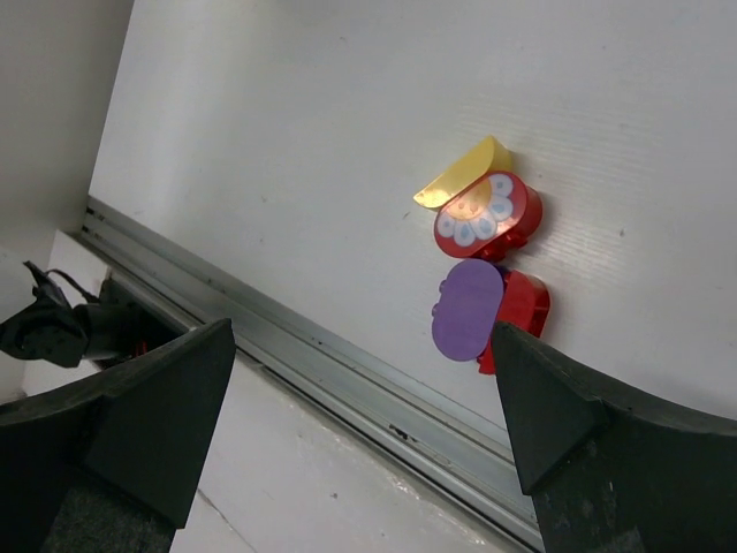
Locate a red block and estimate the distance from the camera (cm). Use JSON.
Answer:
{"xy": [524, 304], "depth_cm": 25.3}

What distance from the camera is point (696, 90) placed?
0.783 ft

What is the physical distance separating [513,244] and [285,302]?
0.217 metres

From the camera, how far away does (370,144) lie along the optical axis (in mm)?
365

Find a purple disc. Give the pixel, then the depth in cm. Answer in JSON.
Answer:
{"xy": [466, 309], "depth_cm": 27.1}

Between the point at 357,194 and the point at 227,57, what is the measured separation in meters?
0.258

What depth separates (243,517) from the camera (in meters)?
0.413

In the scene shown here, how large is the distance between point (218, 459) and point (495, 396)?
29.5 centimetres

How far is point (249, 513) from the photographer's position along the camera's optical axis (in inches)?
16.11

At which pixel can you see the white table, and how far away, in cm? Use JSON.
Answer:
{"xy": [289, 138], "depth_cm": 42.1}

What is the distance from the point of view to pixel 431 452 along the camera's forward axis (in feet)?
1.069

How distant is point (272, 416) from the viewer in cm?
39.6

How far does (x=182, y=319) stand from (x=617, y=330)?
16.64 inches

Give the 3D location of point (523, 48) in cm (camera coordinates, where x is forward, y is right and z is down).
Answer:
(29.7, 9.6, -14.8)

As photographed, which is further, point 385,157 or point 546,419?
point 385,157

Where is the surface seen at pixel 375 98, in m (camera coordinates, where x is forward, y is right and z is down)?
(0.365, -0.002, -0.141)

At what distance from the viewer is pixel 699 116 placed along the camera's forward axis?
0.237 metres

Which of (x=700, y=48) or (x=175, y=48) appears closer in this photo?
(x=700, y=48)

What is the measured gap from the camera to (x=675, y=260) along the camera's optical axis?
0.781 feet

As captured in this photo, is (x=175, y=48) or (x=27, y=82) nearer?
(x=175, y=48)
